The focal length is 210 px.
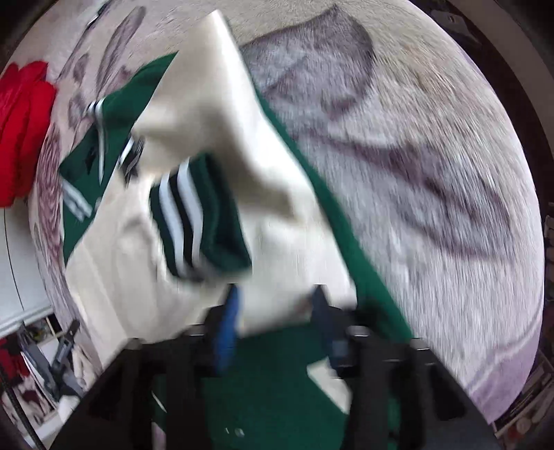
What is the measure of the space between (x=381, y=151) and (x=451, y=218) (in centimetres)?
6.8

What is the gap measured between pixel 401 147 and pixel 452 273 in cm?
9.5

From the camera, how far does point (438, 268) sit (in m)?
0.12

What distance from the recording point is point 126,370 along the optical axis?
0.171 feet

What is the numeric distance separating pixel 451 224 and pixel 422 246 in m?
0.03

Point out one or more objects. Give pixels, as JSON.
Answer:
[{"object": "jacket", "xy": [350, 235]}]

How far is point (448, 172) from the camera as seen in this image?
0.366 feet

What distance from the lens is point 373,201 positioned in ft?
0.43

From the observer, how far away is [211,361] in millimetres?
62

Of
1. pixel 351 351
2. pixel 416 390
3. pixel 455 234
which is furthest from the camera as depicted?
pixel 455 234

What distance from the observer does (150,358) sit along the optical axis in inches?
2.39

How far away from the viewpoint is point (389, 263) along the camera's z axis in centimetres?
12.8

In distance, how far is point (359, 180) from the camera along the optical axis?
0.431 feet

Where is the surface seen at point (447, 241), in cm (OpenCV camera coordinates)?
(11.9, 0.1, 11.6)

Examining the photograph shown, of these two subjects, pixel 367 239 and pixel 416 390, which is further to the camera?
pixel 367 239

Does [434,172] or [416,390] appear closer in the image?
[416,390]

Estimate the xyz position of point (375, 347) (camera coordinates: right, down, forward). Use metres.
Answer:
(0.036, 0.039, 0.066)
